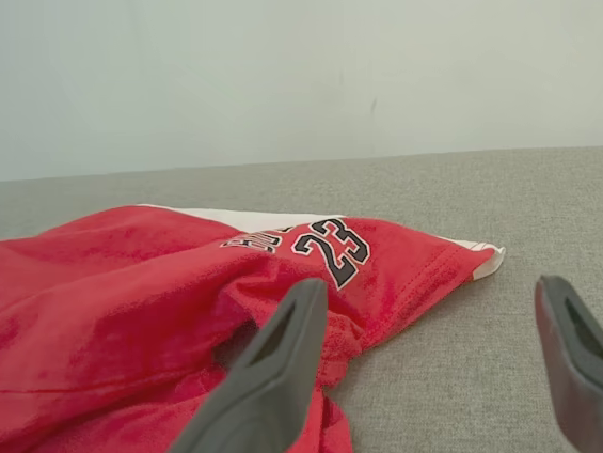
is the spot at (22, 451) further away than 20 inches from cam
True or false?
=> false
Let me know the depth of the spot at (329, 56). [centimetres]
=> 63.6 centimetres
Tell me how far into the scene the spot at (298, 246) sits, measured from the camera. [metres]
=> 0.238 metres
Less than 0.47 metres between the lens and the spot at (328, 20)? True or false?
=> false
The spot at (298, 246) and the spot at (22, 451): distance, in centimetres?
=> 13.1 centimetres
